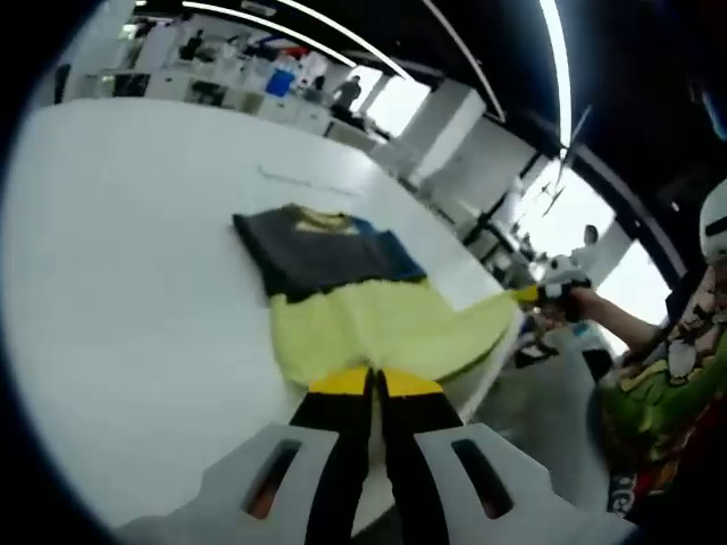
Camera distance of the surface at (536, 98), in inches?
91.5 inches
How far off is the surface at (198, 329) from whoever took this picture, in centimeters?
18.0 centimeters
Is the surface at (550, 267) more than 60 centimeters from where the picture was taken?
no
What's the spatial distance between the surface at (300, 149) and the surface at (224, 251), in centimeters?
62.7 centimeters
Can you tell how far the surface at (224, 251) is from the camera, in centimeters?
26.5 centimeters
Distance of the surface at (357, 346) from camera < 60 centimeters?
yes
